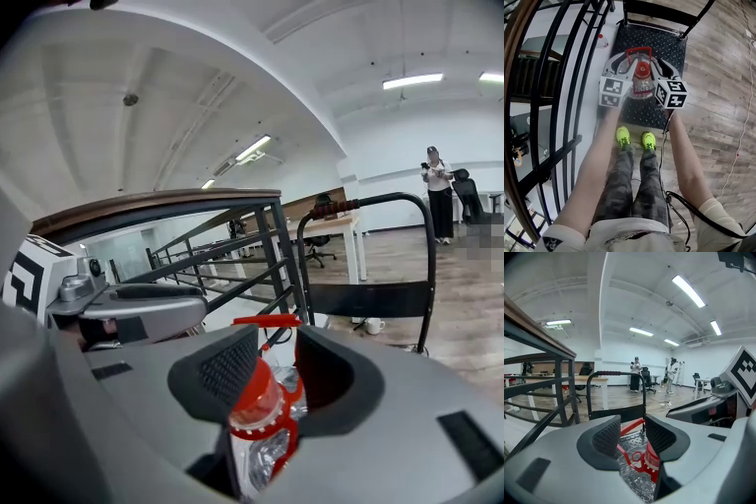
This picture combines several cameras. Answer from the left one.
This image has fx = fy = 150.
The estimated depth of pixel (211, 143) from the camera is 357 centimetres.
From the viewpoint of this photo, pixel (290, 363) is 66 centimetres away.
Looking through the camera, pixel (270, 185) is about 502 centimetres away.
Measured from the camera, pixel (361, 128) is 247 centimetres away.
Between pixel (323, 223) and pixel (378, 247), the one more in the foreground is pixel (323, 223).
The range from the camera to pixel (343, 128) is 278 centimetres.
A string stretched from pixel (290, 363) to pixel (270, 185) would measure 530 centimetres.
